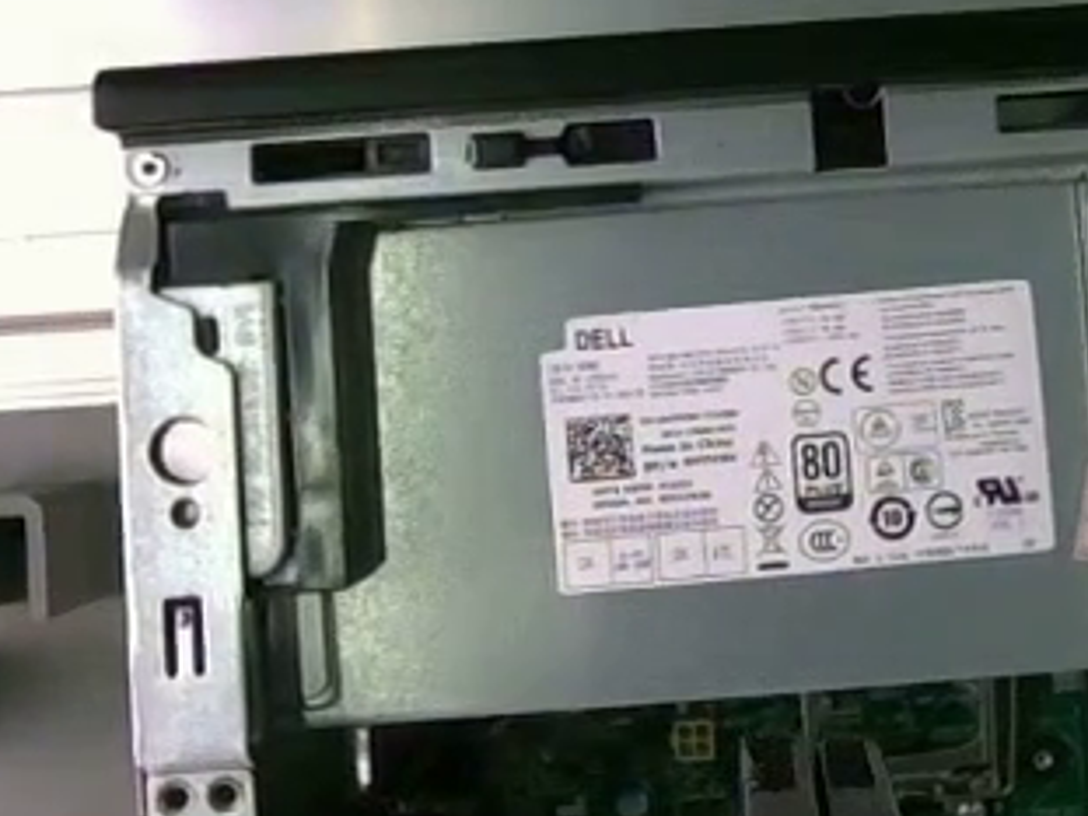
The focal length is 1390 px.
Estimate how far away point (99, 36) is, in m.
0.377
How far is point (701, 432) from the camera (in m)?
0.215
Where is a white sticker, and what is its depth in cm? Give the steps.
Position in the image: (844, 429)
Edge pixels: (550, 459), (1042, 415)
Size in the image = sqrt((1042 - 550)**2 + (459 - 415)**2) = 494 px
Real size ~ 7.7 cm
Distance = focal length * real size / size in the image = 1390 * 7.7 / 494 = 21.7 cm
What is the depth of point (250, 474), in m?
0.201
